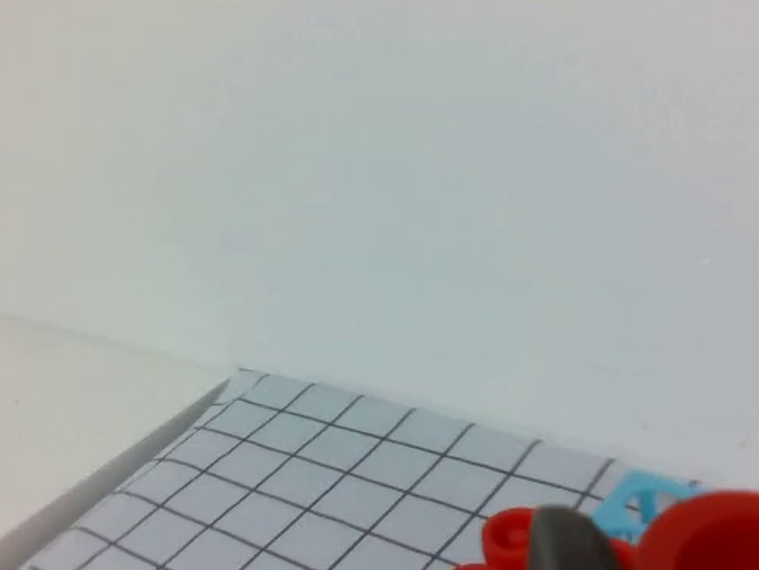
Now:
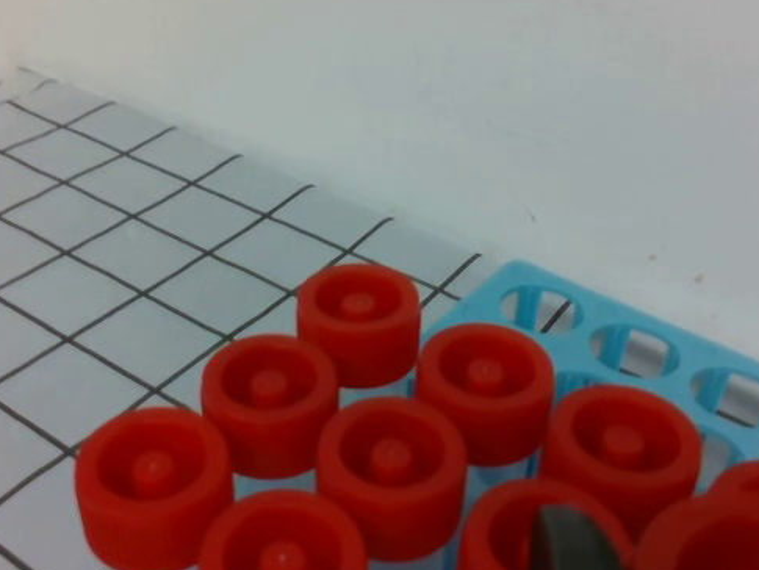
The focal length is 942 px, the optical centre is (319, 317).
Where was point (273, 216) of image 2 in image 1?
[448, 455]
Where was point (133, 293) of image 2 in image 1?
[361, 533]
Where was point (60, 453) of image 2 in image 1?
out of view
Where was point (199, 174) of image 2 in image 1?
[387, 430]
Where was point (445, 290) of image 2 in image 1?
[590, 493]
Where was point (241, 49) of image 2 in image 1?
[403, 337]
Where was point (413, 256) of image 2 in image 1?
[561, 468]
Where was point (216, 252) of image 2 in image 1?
[413, 491]
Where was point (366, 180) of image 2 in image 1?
[514, 415]
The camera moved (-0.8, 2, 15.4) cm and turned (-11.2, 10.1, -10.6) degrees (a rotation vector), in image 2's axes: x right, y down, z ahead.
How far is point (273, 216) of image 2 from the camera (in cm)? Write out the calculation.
Match in image 1: (448, 455)
Lens distortion: small
Without the rotation = (448, 455) rotated by (11.2, -10.1, 10.6) degrees = (271, 276)
Shift in y = 276 - 216 = 60 px
Pixels from centre = 276 - 317 = -41 px
Depth = (focal length * move down - pixels from centre * move ahead) / shift = (942 * 2 - (-41) * 15.4) / 60 = (1884 - (-631.4)) / 60 = 2515.4 / 60 = 41.9 cm
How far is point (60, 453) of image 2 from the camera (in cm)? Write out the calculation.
Match in image 1: out of view, so can't triangulate
Depth: about 31.0 cm
